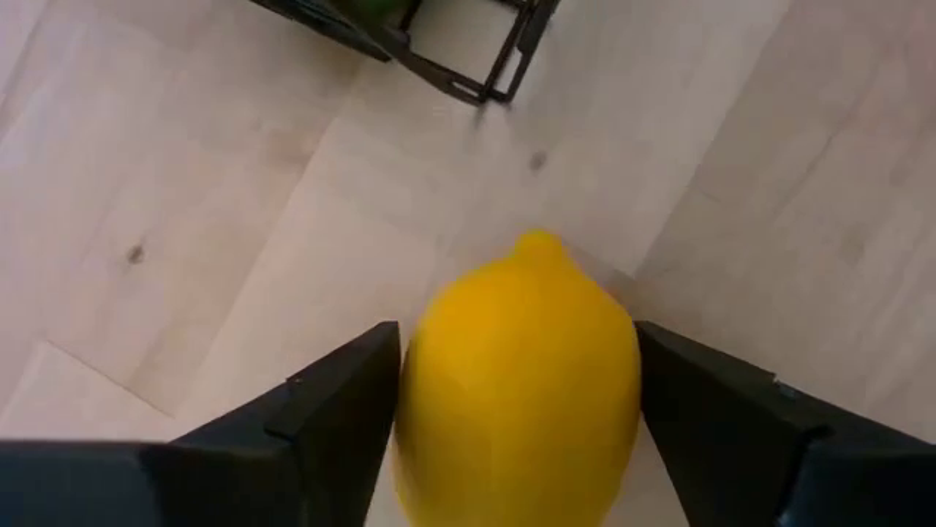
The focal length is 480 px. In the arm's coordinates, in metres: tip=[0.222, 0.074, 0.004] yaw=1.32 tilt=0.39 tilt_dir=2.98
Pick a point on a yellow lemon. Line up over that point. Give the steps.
Yellow lemon: pixel (521, 365)
Spot straight below the gripper: (515, 350)
Offset right in the picture ≈ -0.001 m
Offset up in the picture ≈ 0.001 m
Picture right, in the arm's axes = (cos(yaw), sin(yaw)) = (cos(1.32), sin(1.32)) = (0.248, 0.969)
Picture up, in the arm's axes = (-sin(yaw), cos(yaw)) = (-0.969, 0.248)
Move = offset right × picture right + offset up × picture up = -0.001 × (0.248, 0.969) + 0.001 × (-0.969, 0.248) = (-0.001, -0.001) m
New position = tip + move = (0.222, 0.074) + (-0.001, -0.001) = (0.221, 0.073) m
Length of the move = √((-0.001)² + (-0.001)²) = 0.001 m
Lined up already (within 0.02 m)? 0.001 < 0.02, so yes
